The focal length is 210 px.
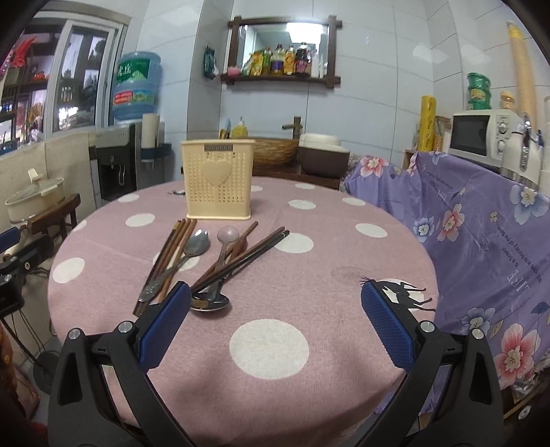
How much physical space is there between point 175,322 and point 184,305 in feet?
0.043

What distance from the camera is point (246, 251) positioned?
29.4cm

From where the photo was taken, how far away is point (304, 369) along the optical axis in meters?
0.145

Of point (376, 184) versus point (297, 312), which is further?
point (376, 184)

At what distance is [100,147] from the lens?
2.555 feet

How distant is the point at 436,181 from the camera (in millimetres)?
785

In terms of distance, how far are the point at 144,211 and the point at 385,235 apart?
1.753ft

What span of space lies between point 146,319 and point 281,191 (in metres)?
0.577

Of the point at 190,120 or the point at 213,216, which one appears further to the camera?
the point at 190,120

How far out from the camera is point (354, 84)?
1.070m

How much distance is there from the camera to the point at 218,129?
4.353 feet

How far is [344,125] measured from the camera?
119.3cm

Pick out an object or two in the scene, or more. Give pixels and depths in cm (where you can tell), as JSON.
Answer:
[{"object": "pink spoon", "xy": [227, 236], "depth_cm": 33.2}, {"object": "purple floral cloth", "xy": [481, 241]}, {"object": "pink dotted table", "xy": [344, 261], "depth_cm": 30.3}, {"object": "upright cream holder", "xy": [219, 179], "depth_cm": 37.9}, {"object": "steel spoon", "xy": [196, 244], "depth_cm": 29.4}]

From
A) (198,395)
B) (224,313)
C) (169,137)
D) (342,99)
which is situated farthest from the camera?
(342,99)

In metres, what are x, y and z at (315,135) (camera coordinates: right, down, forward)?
(0.167, -0.362, 0.825)

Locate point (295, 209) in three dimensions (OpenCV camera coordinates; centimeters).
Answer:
(4.7, -2.8, 49.4)

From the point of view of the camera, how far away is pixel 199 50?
83.0cm

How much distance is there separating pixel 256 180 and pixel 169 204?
0.352 metres
